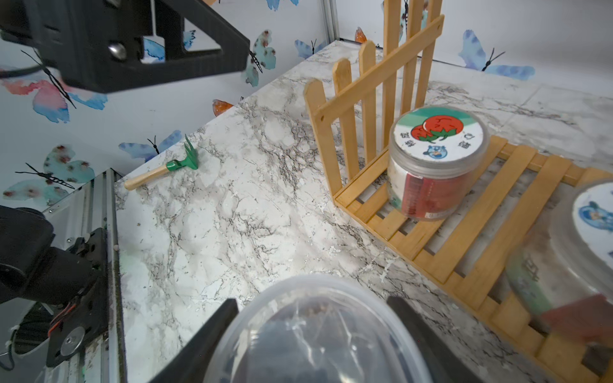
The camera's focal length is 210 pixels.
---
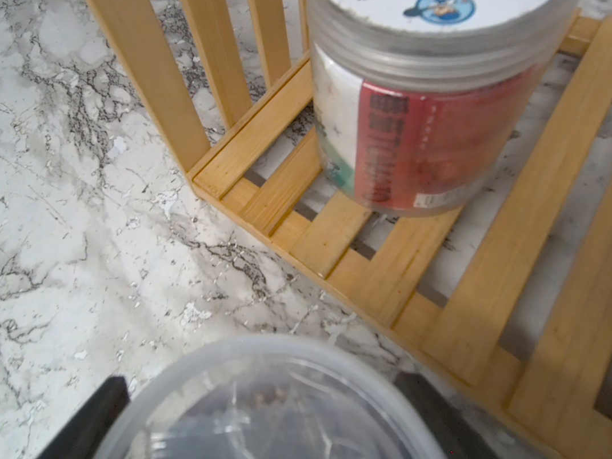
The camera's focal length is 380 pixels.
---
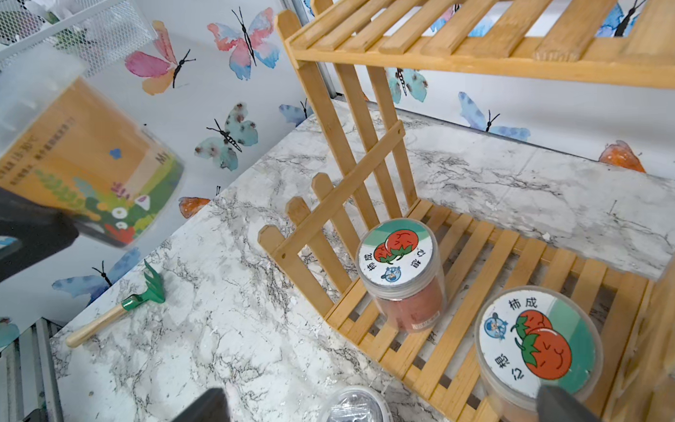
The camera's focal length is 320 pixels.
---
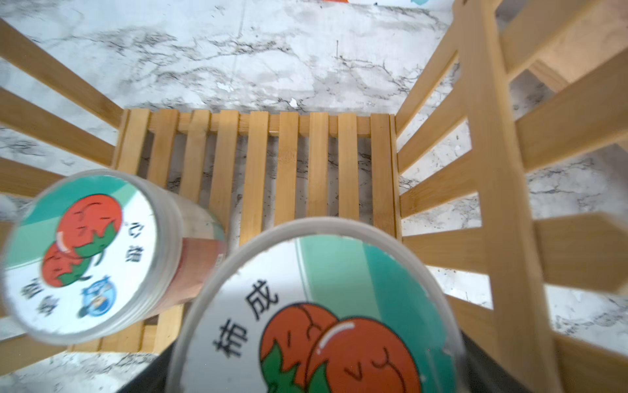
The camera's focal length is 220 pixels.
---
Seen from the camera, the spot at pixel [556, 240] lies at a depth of 7.8 centimeters.
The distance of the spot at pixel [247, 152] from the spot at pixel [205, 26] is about 18.1 centimeters.
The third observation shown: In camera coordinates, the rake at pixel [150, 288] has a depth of 55.5 centimeters.
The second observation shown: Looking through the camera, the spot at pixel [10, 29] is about 31.0 centimeters away.
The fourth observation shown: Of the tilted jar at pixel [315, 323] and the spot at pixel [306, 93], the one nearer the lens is the tilted jar at pixel [315, 323].
